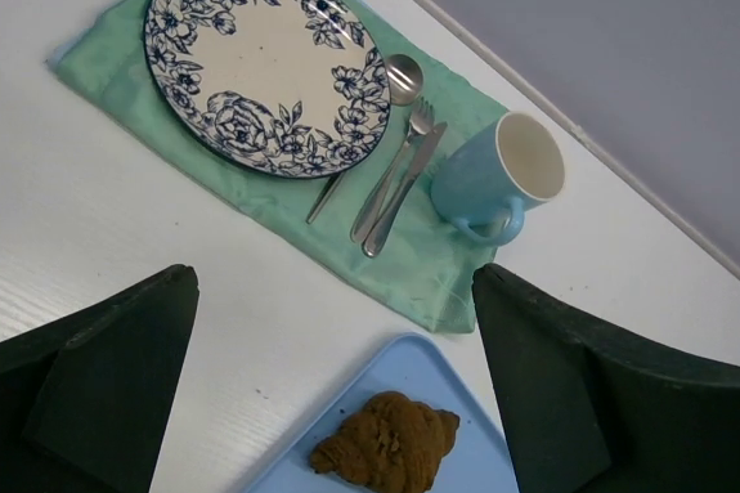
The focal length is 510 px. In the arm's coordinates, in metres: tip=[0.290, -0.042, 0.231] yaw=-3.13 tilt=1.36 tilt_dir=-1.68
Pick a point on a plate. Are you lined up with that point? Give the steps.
Plate: at (264, 62)
Going straight down, the gripper lands at: (178, 373)
Error right in the image ~ 0.031 m
Error up in the image ~ 0.257 m
Image right, in the arm's axes = (cos(yaw), sin(yaw)) = (cos(-3.13), sin(-3.13)) = (-1.000, -0.012)
Image up, in the arm's axes = (-sin(yaw), cos(yaw)) = (0.012, -1.000)
Move = error right * image right + error up * image up = 0.031 * (-1.000, -0.012) + 0.257 * (0.012, -1.000) = (-0.028, -0.257) m
Goal = tip + move = (0.290, -0.042) + (-0.028, -0.257) = (0.262, -0.299) m
Distance to move = sqrt((-0.028)**2 + (-0.257)**2) = 0.259 m
Lined up (within 0.02 m)? 0.259 >= 0.02, so no
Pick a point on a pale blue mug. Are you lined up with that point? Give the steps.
Pale blue mug: at (489, 187)
Going straight down, the gripper lands at: (178, 373)
Error right in the image ~ 0.210 m
Error up in the image ~ 0.151 m
Image right, in the arm's axes = (cos(yaw), sin(yaw)) = (cos(-3.13), sin(-3.13)) = (-1.000, -0.012)
Image up, in the arm's axes = (-sin(yaw), cos(yaw)) = (0.012, -1.000)
Move = error right * image right + error up * image up = 0.210 * (-1.000, -0.012) + 0.151 * (0.012, -1.000) = (-0.208, -0.154) m
Goal = tip + move = (0.290, -0.042) + (-0.208, -0.154) = (0.082, -0.196) m
Distance to move = sqrt((-0.208)**2 + (-0.154)**2) = 0.259 m
Lined up (within 0.02 m)? 0.259 >= 0.02, so no
